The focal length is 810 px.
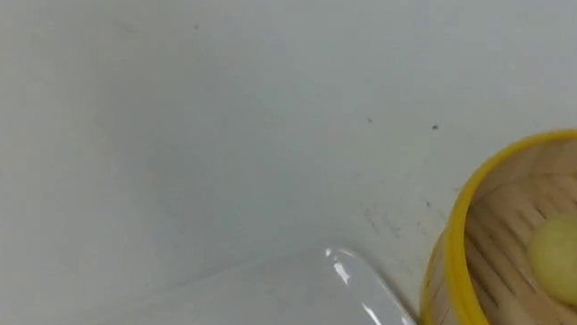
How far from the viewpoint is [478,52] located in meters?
0.635

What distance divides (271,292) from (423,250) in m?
0.102

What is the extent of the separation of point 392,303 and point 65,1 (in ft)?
1.084

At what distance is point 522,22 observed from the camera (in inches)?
26.34

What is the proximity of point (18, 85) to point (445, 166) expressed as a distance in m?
0.278

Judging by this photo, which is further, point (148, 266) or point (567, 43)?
point (567, 43)

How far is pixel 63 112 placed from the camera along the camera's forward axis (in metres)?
0.538

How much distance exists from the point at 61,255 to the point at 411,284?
0.197 meters

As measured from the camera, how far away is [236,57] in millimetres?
595

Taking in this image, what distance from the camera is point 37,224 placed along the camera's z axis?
478 mm

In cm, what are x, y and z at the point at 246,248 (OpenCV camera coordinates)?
(-2.5, 5.1, 48.3)

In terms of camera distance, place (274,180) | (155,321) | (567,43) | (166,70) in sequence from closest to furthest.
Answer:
(155,321) < (274,180) < (166,70) < (567,43)

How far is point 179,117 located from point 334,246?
14.1 cm

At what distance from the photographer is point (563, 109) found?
60.3 cm

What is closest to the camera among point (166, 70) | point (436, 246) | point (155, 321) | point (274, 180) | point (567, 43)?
point (155, 321)

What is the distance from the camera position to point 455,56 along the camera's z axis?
0.627m

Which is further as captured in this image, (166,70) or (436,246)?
(166,70)

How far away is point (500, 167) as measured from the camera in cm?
47.3

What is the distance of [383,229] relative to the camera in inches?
19.84

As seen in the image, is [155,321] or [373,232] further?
[373,232]

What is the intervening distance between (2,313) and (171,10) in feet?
0.881

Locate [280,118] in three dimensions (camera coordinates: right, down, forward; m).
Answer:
(-0.005, -0.030, 0.559)

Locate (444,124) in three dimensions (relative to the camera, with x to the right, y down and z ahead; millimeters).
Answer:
(110, -27, 575)
